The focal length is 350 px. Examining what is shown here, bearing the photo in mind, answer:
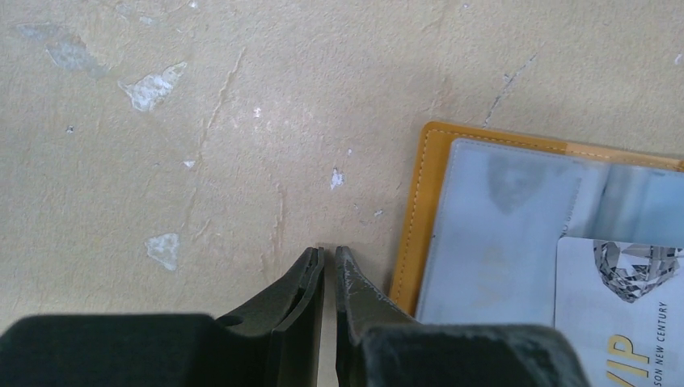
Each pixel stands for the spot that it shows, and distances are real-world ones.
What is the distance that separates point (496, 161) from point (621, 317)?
0.077m

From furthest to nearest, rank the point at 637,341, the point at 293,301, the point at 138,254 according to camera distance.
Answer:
the point at 138,254, the point at 637,341, the point at 293,301

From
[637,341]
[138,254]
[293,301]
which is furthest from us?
[138,254]

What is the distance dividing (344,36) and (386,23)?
0.017m

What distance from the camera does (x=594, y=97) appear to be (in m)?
0.134

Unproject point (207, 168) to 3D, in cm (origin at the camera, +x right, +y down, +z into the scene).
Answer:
(-5.8, -1.1, 15.0)

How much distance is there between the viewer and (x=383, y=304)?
0.275ft

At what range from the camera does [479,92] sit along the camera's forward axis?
0.137m

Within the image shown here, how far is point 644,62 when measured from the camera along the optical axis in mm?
131

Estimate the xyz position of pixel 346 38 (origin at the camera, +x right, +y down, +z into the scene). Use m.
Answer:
(0.002, -0.062, 0.138)

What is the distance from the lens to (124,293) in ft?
0.533

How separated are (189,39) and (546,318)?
0.185m

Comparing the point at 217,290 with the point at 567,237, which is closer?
the point at 567,237

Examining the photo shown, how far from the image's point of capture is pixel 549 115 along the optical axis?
5.36 inches

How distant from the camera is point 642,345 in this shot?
0.428ft

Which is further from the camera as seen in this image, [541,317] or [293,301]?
[541,317]

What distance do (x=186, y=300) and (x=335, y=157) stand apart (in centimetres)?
9.6

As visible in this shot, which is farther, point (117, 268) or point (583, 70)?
point (117, 268)

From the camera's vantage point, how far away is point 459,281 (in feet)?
0.465

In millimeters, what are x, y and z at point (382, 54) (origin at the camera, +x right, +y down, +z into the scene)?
(16, -55, 138)

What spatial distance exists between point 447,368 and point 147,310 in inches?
6.75

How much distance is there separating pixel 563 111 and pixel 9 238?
0.250 meters

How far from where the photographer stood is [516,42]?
0.133m
